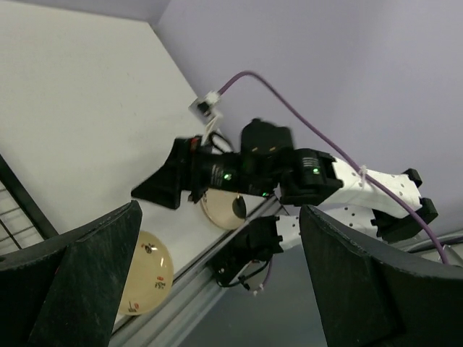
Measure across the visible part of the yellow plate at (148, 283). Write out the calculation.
True size ≈ 13.8 cm
Edge pixels: (140, 313), (160, 242)
Size in the image = √((160 - 140)² + (313 - 242)²) = 74 px
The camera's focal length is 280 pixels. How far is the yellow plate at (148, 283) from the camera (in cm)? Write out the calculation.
Depth = focal length × true size / size in the image = 280 × 13.8 / 74 = 52.2 cm
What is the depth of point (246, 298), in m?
0.663
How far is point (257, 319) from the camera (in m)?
0.654
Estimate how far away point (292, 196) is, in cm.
39.9
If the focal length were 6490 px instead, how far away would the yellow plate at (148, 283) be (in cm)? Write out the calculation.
Depth = focal length × true size / size in the image = 6490 × 13.8 / 74 = 1210.3 cm
